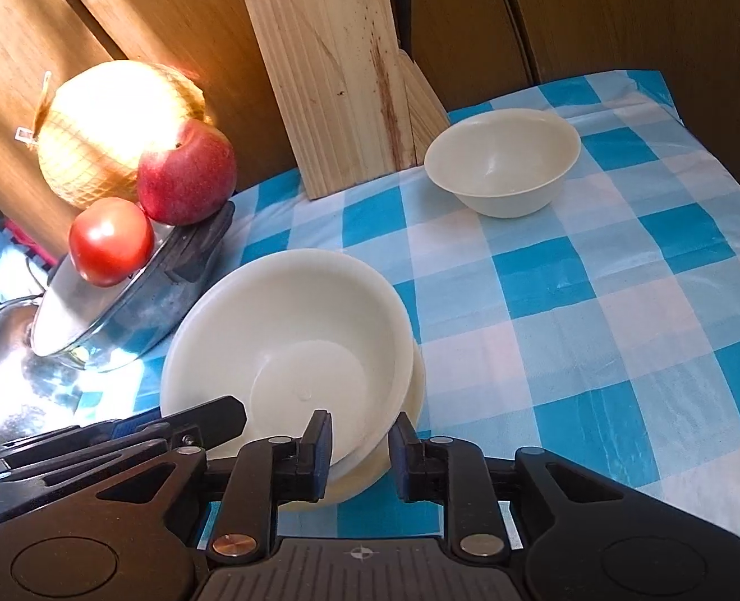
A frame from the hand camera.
How far back from the lens is the surface at <464, 245>?
[A] 0.602 m
[B] 0.293 m
Answer: [B] 0.293 m
At what distance from the camera does the surface at <427, 345> appear?
[A] 0.512 m
[B] 1.033 m
[C] 0.254 m
[D] 0.126 m
Answer: [C] 0.254 m
How far off is the surface at <137, 58> from whoever took this picture?
[A] 0.339 m
[B] 0.169 m
Answer: [A] 0.339 m
Depth reading at the surface at <35, 380>?
[A] 0.776 m
[B] 0.370 m
Answer: [B] 0.370 m
Could you estimate how far the surface at <218, 125> is from the camera?
[A] 1.495 m
[B] 0.979 m
[C] 0.641 m
[D] 0.419 m
Answer: [D] 0.419 m
Which one is closer up, the surface at <478, 311> or the surface at <350, 394>?
[A] the surface at <478, 311>
[B] the surface at <350, 394>
Answer: [B] the surface at <350, 394>
